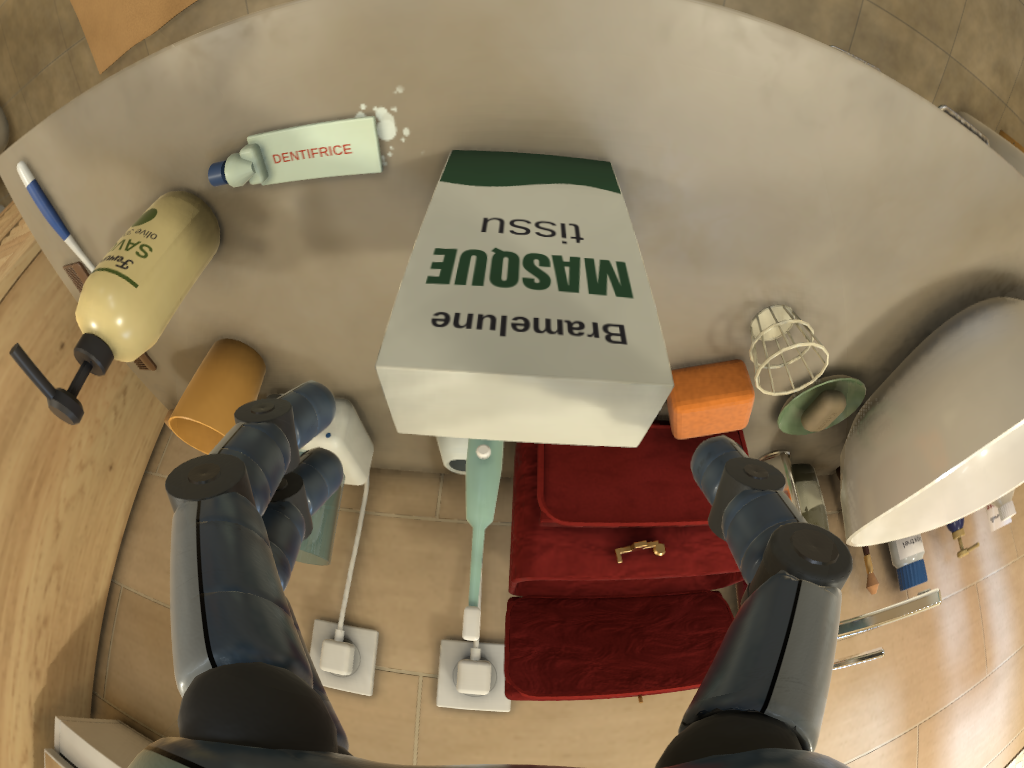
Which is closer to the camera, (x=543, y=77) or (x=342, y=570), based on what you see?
(x=543, y=77)

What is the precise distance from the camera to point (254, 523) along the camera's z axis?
0.061 metres

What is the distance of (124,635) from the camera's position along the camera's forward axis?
0.367 metres

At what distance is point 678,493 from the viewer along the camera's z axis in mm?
363

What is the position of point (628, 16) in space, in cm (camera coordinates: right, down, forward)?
(5.5, -17.4, 14.4)

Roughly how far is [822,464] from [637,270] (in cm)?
58.7

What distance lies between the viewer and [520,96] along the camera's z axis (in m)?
0.185

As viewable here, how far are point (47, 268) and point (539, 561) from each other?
27.66 inches

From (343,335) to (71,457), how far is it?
1.645 ft

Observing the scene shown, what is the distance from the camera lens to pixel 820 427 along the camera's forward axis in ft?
1.241

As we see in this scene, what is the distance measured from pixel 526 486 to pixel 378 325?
7.62 inches

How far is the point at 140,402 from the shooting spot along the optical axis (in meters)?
0.521

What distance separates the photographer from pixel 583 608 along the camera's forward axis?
16.10 inches

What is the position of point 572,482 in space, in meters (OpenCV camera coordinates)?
(0.054, 0.087, 0.369)

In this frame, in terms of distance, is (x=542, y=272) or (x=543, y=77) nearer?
(x=542, y=272)

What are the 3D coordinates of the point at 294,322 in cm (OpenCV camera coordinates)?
(-18.5, -5.2, 33.0)

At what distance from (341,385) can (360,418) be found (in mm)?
63

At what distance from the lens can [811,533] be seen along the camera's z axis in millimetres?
72

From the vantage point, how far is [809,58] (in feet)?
0.458

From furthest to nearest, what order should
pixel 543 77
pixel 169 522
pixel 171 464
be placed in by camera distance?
pixel 171 464, pixel 169 522, pixel 543 77

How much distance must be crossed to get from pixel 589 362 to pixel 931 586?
84.0 centimetres

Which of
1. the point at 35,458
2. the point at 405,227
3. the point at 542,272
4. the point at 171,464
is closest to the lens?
the point at 542,272

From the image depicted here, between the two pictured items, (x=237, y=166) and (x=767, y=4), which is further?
(x=767, y=4)
